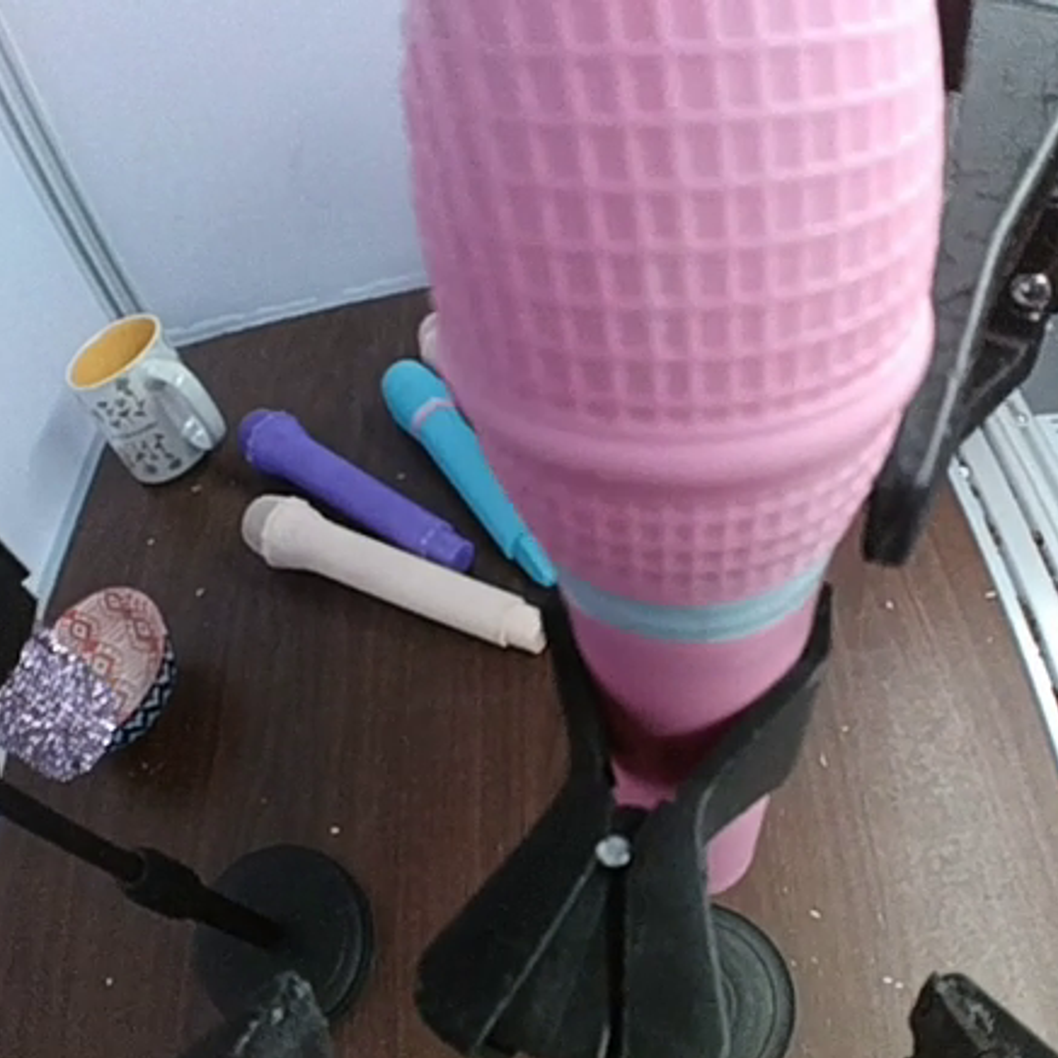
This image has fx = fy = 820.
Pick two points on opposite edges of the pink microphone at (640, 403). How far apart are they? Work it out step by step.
Physical span ~ 3.8 cm
Edge pixels: (461, 403), (906, 403)
Span in the image = 906 - 461 = 445 px
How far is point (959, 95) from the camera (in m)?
0.081
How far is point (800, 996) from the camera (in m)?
0.363
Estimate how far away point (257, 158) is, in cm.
64.2
